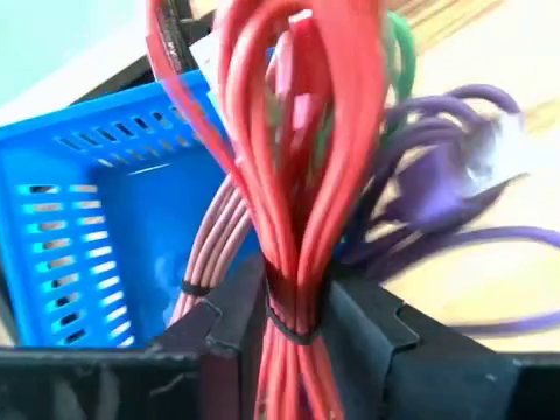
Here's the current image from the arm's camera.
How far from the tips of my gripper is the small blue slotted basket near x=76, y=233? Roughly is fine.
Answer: 10 cm
